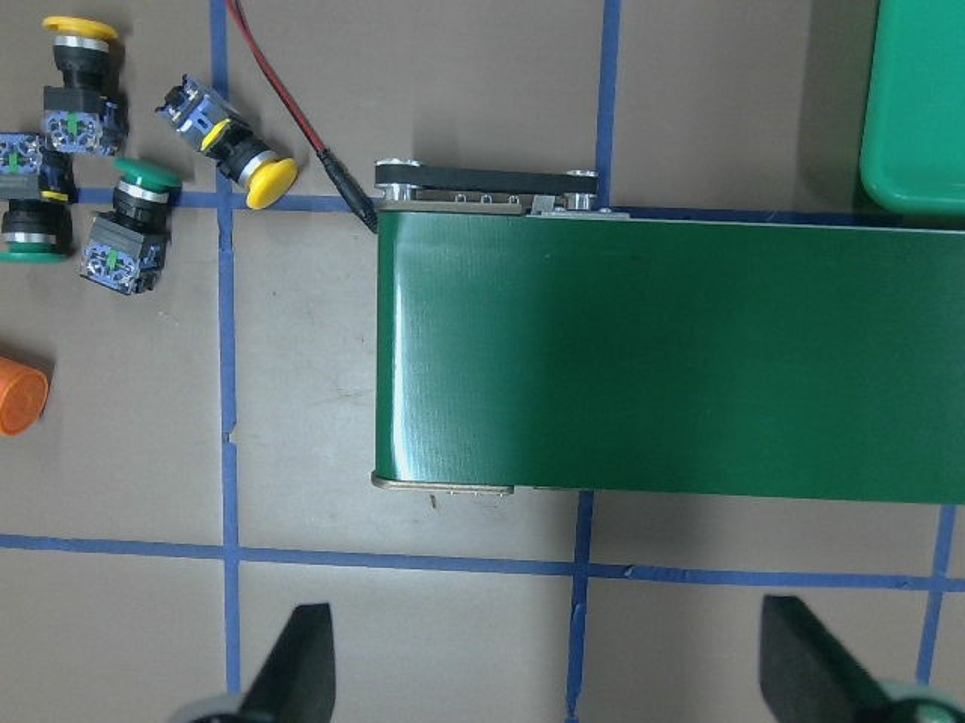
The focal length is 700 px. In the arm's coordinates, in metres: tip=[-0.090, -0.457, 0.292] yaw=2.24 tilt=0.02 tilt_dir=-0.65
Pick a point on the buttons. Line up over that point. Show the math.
Buttons: at (128, 226)
Where the gripper would land: (521, 420)
Offset right in the image ≈ -0.234 m
Offset up in the image ≈ 0.114 m
Image right, in the arm's axes = (cos(yaw), sin(yaw)) = (cos(2.24), sin(2.24)) = (-0.620, 0.784)
Image up, in the arm's axes = (-sin(yaw), cos(yaw)) = (-0.784, -0.620)
Move = offset right × image right + offset up × image up = -0.234 × (-0.620, 0.784) + 0.114 × (-0.784, -0.620) = (0.056, -0.254) m
Goal = tip + move = (-0.090, -0.457) + (0.056, -0.254) = (-0.034, -0.711) m
Distance to move = √(0.056² + (-0.254)²) = 0.260 m
Lined up before moving (within 0.02 m)? 0.260 ≥ 0.02, so no
